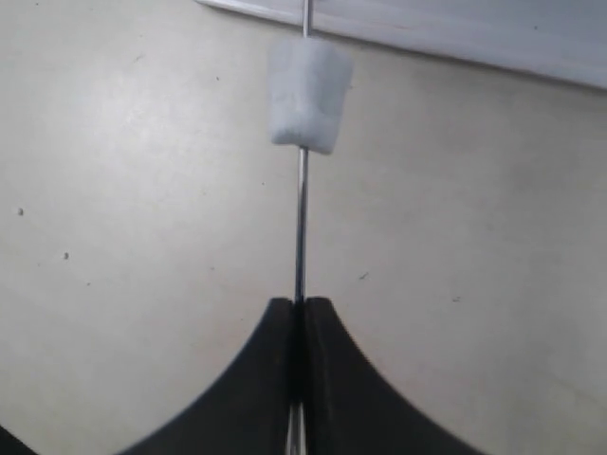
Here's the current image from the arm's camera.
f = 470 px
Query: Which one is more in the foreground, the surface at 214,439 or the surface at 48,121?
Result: the surface at 214,439
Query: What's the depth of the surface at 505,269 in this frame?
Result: 18.9cm
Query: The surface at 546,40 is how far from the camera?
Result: 19.0cm
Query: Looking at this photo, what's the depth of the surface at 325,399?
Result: 7.4cm
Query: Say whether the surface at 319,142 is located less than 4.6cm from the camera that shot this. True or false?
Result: false
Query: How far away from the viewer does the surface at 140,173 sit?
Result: 25.8cm
